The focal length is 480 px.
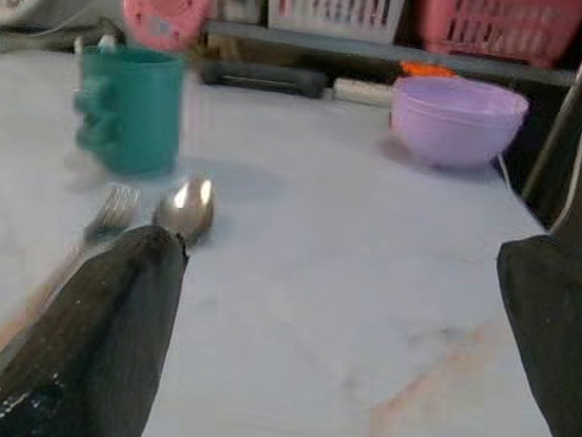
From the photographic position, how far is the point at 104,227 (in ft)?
1.047

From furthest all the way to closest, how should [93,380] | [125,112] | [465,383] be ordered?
1. [125,112]
2. [465,383]
3. [93,380]

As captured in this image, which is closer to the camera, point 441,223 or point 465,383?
point 465,383

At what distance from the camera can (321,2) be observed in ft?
2.542

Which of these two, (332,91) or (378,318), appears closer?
(378,318)

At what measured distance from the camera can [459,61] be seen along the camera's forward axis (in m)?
0.785

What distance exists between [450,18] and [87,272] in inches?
31.99

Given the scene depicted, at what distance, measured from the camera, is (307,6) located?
0.781 metres

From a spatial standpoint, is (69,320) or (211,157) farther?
(211,157)

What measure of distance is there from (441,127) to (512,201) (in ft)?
0.332

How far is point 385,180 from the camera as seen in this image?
1.551 ft

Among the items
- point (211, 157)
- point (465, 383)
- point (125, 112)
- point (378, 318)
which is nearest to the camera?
point (465, 383)

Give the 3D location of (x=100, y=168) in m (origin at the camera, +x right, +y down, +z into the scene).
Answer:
(-0.161, -0.042, 0.407)

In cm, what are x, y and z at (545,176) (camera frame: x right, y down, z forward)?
(44.2, -7.4, 83.6)

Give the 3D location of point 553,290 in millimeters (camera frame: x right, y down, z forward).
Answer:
(44, 12, 80)

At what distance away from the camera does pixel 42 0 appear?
0.927m

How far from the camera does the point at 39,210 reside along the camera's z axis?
332 mm

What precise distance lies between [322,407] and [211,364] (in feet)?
0.178

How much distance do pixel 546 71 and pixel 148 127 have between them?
0.675 meters

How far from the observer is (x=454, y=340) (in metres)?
0.262

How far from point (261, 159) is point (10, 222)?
0.765 feet

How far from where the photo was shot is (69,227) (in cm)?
31.6

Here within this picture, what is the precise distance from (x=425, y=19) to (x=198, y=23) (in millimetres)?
370
